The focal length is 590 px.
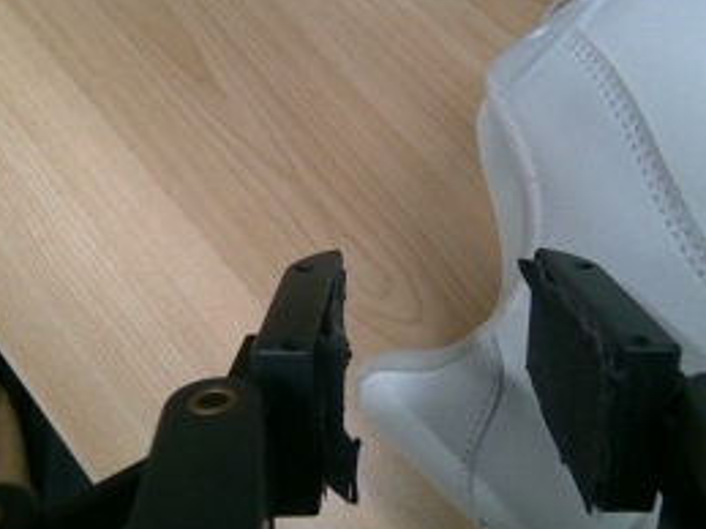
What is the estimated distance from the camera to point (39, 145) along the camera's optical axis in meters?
0.23

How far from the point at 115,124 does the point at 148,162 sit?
21mm

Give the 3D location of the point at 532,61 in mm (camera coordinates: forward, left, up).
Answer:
(132, -41, 46)

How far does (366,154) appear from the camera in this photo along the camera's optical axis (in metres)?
0.21

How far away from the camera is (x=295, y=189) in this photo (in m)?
0.21

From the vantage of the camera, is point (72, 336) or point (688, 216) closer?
point (688, 216)

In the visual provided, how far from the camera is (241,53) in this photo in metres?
0.23

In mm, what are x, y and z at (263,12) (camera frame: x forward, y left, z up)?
(227, 34, 96)

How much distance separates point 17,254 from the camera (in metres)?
0.23

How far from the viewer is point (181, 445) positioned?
0.06 m

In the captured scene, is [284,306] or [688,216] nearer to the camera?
[284,306]

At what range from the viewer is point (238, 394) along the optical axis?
0.235 feet

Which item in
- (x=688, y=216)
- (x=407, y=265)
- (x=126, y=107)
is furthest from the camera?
(x=126, y=107)

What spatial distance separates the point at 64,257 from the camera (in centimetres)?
22.1

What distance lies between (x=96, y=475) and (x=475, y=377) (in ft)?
0.48

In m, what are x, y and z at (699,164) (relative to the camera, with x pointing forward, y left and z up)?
(0.109, -0.066, 0.019)

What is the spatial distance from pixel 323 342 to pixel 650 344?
4.1cm

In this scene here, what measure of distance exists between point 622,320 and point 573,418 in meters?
0.02

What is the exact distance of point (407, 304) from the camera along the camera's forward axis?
0.20 meters

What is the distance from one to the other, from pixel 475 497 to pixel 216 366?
4.20 inches

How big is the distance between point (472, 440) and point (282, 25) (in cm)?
17.1

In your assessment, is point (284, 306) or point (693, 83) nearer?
point (284, 306)

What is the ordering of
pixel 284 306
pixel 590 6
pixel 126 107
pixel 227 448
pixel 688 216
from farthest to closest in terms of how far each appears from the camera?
pixel 126 107 → pixel 590 6 → pixel 688 216 → pixel 284 306 → pixel 227 448
